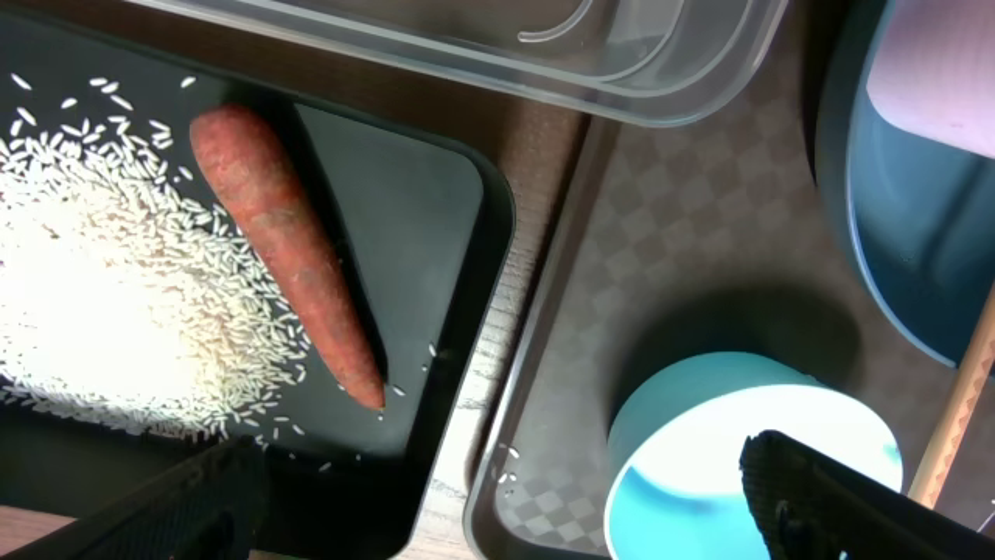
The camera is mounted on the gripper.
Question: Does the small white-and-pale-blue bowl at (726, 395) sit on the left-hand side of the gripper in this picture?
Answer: no

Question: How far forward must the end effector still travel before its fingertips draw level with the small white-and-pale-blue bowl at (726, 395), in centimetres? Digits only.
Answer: 7.4

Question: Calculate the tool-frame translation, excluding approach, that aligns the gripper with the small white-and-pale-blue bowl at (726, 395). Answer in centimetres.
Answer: right: 8.2 / down: 4.5

